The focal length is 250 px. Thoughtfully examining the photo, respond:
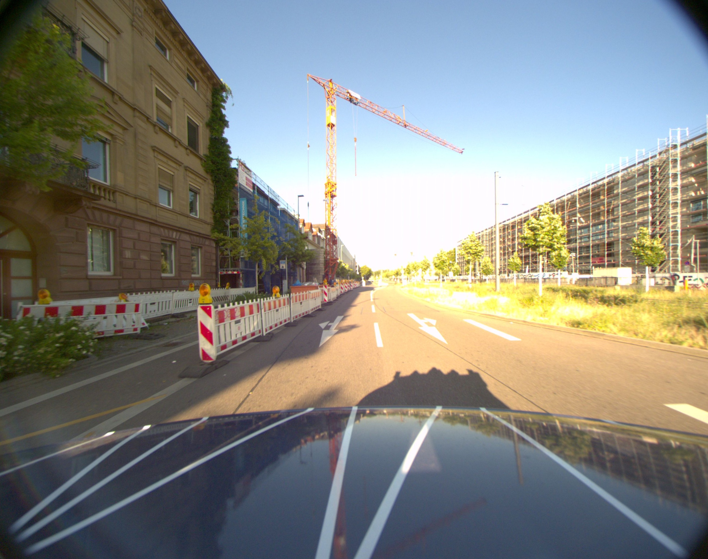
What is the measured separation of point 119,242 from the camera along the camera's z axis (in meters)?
10.2

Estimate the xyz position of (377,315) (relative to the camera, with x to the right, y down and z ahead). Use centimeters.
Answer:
(104, 151, 1144)

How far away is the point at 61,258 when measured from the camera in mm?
8287

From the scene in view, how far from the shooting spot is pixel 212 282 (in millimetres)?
16385

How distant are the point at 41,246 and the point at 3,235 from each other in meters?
0.77

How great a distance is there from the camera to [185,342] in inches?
291

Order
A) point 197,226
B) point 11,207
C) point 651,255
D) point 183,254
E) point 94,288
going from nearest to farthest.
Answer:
point 11,207, point 94,288, point 183,254, point 197,226, point 651,255

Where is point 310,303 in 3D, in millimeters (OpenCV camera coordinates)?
(-1992, 917, 10994)

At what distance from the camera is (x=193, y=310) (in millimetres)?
11720

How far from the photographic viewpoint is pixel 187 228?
1424 centimetres

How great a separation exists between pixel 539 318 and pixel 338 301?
43.6ft

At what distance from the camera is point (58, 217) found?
8.21 m

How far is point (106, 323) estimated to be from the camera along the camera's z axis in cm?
744

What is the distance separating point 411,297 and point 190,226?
15.8 metres

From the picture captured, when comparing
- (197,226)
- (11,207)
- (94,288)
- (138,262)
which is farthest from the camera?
(197,226)

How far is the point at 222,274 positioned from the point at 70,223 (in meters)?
8.42

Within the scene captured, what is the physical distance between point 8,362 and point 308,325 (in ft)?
21.8

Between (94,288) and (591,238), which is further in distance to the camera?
(591,238)

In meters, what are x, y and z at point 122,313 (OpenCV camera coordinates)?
(-6.38, 0.85, 6.80)

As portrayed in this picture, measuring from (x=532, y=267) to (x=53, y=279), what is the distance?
281ft

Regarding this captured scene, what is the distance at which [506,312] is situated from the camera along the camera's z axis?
9.08 metres

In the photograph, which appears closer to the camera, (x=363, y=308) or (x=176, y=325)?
(x=176, y=325)
